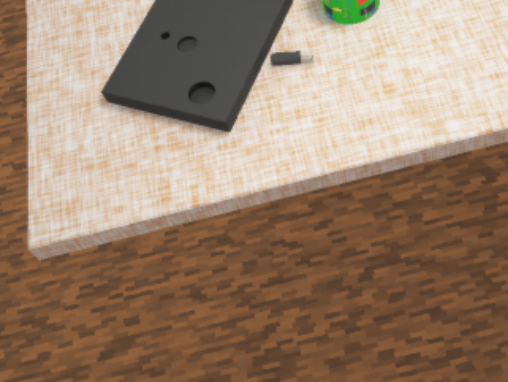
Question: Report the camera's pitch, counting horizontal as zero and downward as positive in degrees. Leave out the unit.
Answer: 59

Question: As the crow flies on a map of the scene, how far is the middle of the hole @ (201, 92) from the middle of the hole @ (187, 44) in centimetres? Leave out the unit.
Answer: 7

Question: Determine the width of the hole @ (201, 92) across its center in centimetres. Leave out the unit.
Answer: 3

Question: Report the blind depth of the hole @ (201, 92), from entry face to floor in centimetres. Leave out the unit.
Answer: 1

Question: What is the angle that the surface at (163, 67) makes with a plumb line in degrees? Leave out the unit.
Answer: 90

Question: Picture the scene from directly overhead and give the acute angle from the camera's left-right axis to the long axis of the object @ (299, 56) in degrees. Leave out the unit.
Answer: 3

